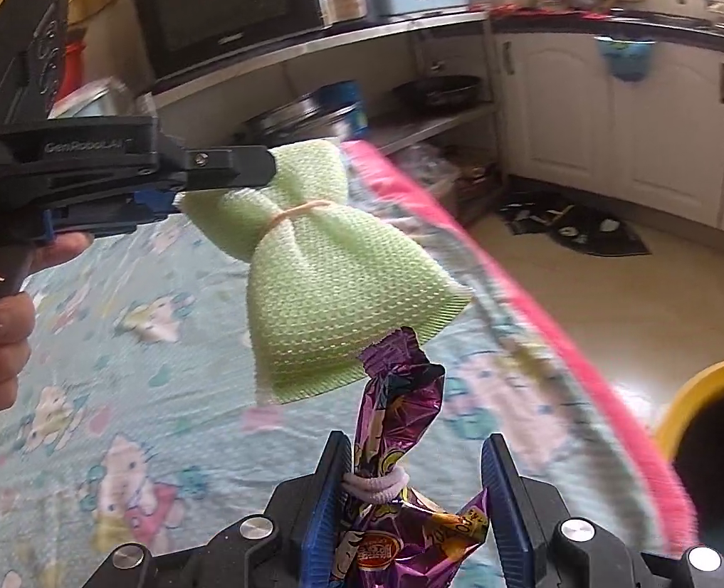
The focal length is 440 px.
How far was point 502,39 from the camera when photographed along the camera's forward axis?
4.249ft

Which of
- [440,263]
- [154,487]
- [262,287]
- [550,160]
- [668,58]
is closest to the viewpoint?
[262,287]

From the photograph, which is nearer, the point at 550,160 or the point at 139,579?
the point at 139,579

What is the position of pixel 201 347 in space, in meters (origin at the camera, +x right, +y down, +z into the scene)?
(-0.143, 0.044, 0.366)

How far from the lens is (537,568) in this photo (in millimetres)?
61

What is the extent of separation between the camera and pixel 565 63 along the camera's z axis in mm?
1174

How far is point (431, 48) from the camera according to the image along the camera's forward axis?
1532mm

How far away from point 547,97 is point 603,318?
804 millimetres

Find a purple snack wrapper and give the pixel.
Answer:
[396,512]

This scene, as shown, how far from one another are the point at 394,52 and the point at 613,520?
1.742 meters

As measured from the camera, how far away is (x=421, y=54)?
5.164 feet

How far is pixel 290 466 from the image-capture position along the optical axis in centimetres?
24.4

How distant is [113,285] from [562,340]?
55.3 cm

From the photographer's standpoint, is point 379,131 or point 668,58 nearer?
point 668,58

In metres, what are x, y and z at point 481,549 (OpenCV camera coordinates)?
(0.054, 0.119, 0.174)

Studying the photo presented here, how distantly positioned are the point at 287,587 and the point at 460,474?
0.171 meters

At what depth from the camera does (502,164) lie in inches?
62.10

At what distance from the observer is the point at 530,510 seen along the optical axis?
76 mm
